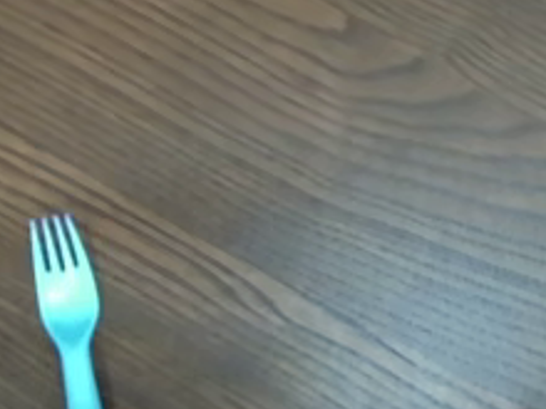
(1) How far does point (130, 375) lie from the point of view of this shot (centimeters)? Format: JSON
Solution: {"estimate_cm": 34.6}
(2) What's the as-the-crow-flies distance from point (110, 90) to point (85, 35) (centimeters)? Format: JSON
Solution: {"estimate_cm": 2.8}
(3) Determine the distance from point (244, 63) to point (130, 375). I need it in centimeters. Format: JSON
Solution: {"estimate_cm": 14.8}
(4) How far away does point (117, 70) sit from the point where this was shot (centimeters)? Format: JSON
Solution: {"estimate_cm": 36.7}
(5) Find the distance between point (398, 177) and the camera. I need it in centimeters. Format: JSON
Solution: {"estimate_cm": 36.5}
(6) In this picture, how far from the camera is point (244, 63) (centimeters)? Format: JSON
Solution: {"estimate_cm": 37.0}
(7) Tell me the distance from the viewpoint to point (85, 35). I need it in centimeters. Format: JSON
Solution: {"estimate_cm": 36.9}
